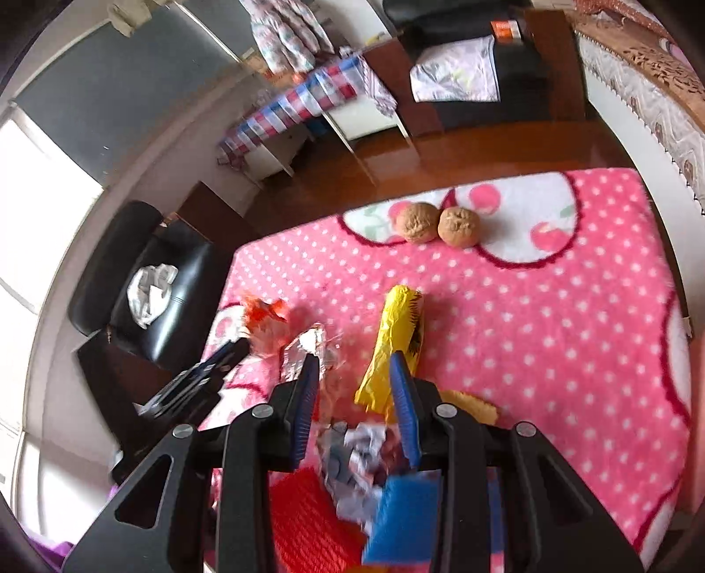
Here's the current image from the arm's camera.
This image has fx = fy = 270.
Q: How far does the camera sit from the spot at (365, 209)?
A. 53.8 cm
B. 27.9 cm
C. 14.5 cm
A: B
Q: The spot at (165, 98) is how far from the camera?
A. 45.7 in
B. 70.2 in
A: A
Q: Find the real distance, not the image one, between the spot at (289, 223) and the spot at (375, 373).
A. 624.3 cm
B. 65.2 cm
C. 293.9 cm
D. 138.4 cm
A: D
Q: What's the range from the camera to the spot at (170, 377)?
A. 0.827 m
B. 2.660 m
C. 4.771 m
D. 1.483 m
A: A
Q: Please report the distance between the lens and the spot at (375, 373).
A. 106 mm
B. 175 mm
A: B
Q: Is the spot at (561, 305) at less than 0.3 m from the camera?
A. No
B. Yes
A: B
